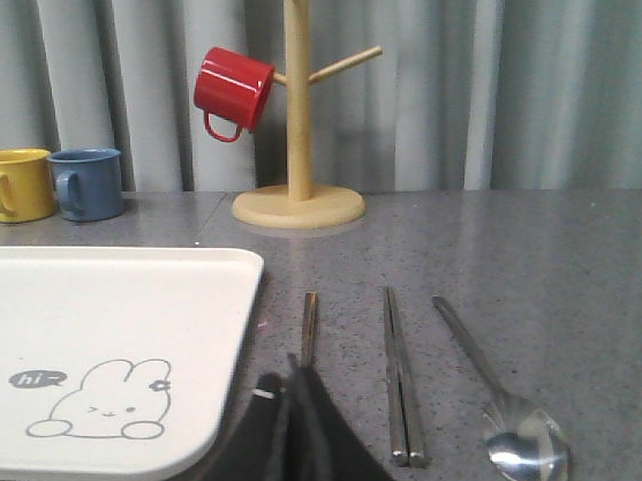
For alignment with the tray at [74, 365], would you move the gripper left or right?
Left
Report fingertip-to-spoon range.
About 0.190 m
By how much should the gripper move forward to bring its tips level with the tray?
About 0.191 m
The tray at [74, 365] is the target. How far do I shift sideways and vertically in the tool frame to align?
0.124 m to the left, 0.104 m down
